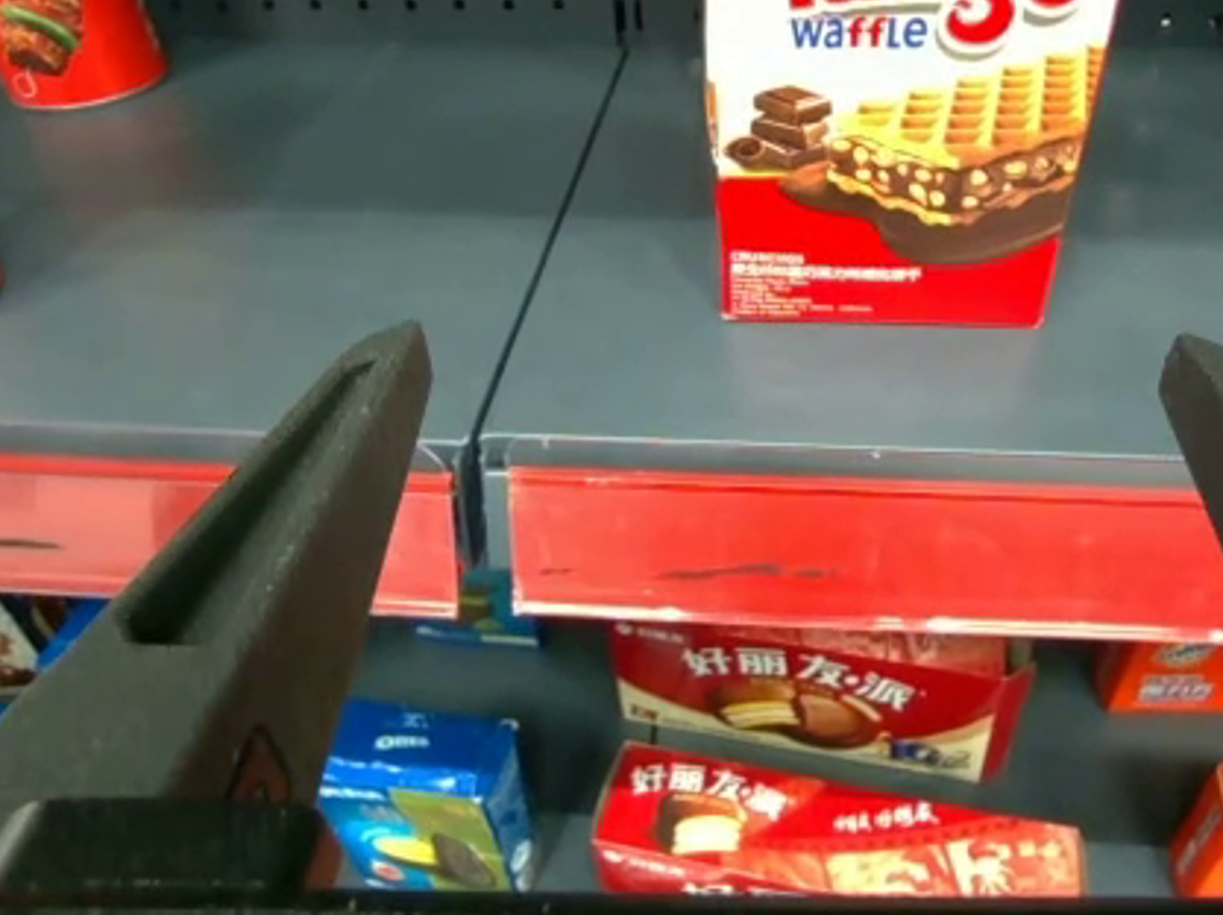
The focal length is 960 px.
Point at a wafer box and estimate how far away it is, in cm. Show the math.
Pixel: (916, 77)
Opposite edges: (705, 93), (1098, 93)
Size in pixels = 1098 - 705 = 393 px
Real size ≈ 10.3 cm
Depth = focal length · real size / size in pixels = 960 · 10.3 / 393 = 25.2 cm
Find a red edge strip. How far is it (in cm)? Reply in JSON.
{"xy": [978, 520], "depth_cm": 24.9}
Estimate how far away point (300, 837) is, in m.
0.061
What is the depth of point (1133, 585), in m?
0.250
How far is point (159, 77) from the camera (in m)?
0.463
